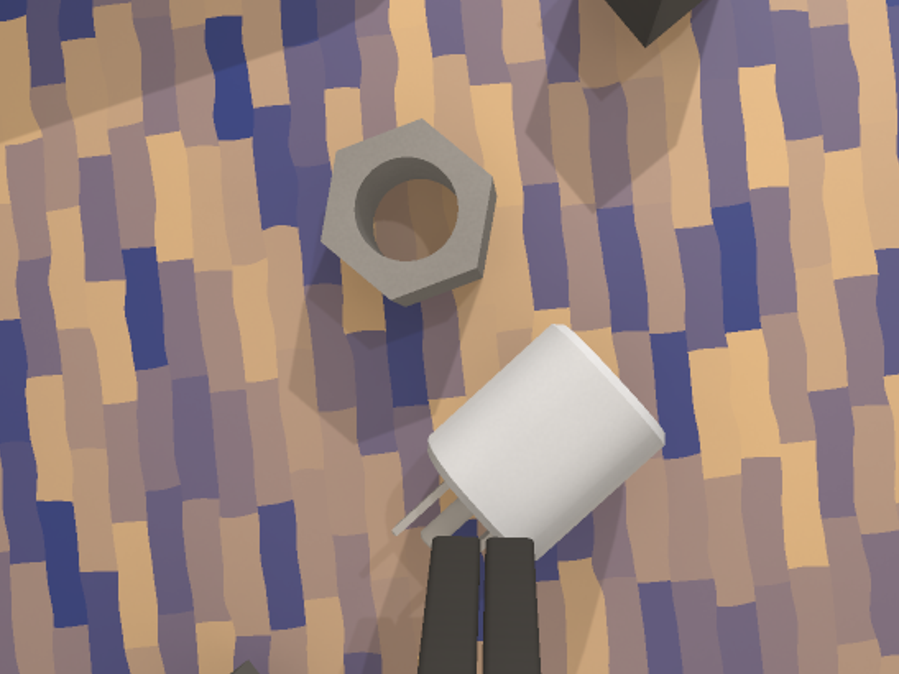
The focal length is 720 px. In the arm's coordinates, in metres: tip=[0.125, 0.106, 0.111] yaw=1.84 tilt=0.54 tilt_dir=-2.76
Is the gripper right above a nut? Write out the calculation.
Nut: at (378, 176)
Spot straight below the gripper: (490, 534)
Gap right in the image ≈ -0.026 m
Gap up in the image ≈ 0.071 m
Image right, in the arm's axes = (cos(yaw), sin(yaw)) = (cos(1.84), sin(1.84)) = (-0.266, 0.964)
Image up, in the arm's axes = (-sin(yaw), cos(yaw)) = (-0.964, -0.266)
Move = gap right * image right + gap up * image up = -0.026 * (-0.266, 0.964) + 0.071 * (-0.964, -0.266) = (-0.062, -0.044) m
Goal = tip + move = (0.125, 0.106) + (-0.062, -0.044) = (0.063, 0.062) m
Length of the move = sqrt((-0.062)^2 + (-0.044)^2) = 0.076 m
Lined up (within 0.02 m)? 0.076 >= 0.02, so no
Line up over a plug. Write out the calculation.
Plug: at (538, 446)
Spot straight below the gripper: (490, 534)
Gap right in the image ≈ 0.009 m
Gap up in the image ≈ 0.017 m
Image right, in the arm's axes = (cos(yaw), sin(yaw)) = (cos(1.84), sin(1.84)) = (-0.266, 0.964)
Image up, in the arm's axes = (-sin(yaw), cos(yaw)) = (-0.964, -0.266)
Move = gap right * image right + gap up * image up = 0.009 * (-0.266, 0.964) + 0.017 * (-0.964, -0.266) = (-0.019, 0.004) m
Goal = tip + move = (0.125, 0.106) + (-0.019, 0.004) = (0.106, 0.110) m
Length of the move = sqrt((-0.019)^2 + 0.004^2) = 0.019 m
Lined up before the move (within 0.02 m)? 0.019 < 0.02, so yes
